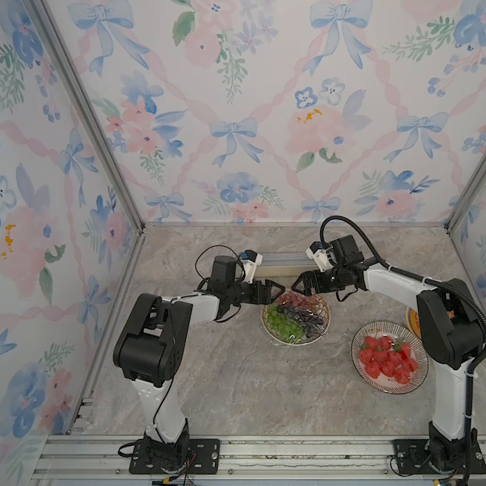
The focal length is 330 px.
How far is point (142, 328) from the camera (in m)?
0.528
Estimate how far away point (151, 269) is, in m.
1.106
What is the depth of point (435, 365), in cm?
60.4
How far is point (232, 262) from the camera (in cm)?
81.1
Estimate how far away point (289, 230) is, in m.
1.226
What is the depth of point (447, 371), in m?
0.574
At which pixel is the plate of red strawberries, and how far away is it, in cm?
(389, 357), 87.1 cm
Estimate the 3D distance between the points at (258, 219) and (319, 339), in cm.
54.3
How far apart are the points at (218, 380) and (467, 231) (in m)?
1.004
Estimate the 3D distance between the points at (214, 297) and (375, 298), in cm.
54.7
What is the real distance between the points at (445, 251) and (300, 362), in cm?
67.3
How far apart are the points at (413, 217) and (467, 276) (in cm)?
28.4
